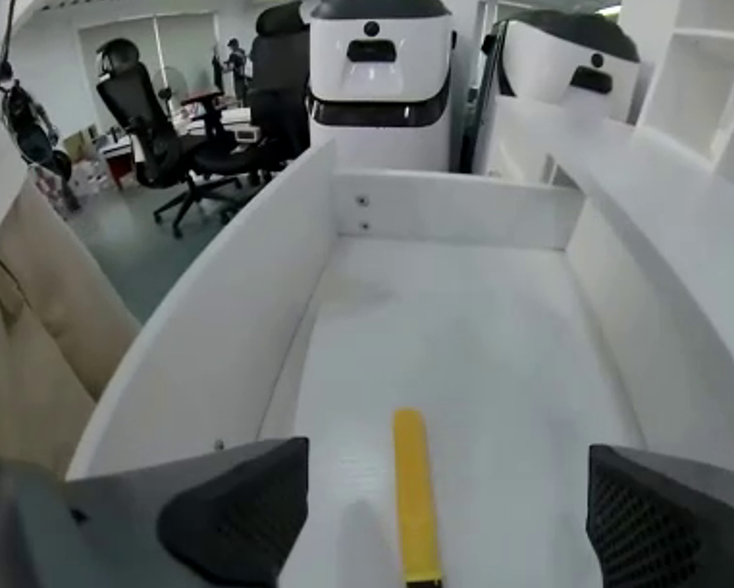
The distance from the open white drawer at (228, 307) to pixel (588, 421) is 25.0 centimetres.
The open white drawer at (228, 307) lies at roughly 17.1 centimetres from the camera.
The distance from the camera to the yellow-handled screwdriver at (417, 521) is 12.6 centimetres.
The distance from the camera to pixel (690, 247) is 9.7 centimetres.
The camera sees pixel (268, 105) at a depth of 127.1 centimetres.
